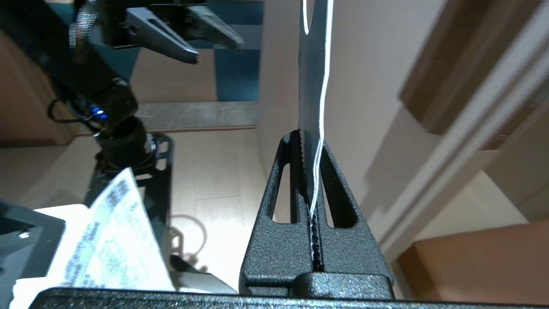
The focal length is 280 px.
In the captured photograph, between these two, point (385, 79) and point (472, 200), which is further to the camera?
point (472, 200)

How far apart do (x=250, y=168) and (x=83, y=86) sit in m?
0.939

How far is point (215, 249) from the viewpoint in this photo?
102.3cm

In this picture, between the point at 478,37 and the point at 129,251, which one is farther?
the point at 129,251

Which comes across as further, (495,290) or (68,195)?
(68,195)

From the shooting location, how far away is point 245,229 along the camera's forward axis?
108.8 centimetres

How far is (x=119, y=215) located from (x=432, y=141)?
13.99 inches

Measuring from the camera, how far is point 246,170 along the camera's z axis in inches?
50.90

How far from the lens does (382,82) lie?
0.391 metres

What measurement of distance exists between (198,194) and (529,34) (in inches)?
45.41

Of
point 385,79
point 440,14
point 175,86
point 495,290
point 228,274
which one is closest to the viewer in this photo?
point 440,14

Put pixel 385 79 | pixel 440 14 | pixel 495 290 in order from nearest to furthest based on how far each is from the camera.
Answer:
pixel 440 14, pixel 385 79, pixel 495 290

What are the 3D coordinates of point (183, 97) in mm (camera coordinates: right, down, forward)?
(-558, -363, 1660)

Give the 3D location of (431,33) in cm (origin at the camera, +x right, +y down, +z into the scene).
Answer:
(15.9, -12.6, 27.8)

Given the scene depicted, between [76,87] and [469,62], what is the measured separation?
474mm

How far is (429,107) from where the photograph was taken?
0.288m

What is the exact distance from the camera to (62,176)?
49.44 inches

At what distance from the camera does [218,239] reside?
3.441 feet

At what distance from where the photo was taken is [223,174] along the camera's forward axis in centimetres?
127.8

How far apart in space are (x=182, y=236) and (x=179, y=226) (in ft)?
0.158

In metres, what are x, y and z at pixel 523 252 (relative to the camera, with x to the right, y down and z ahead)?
(0.502, 0.194, 0.554)

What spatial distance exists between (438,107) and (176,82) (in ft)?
5.306

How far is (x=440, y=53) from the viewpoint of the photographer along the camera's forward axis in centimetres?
26.8
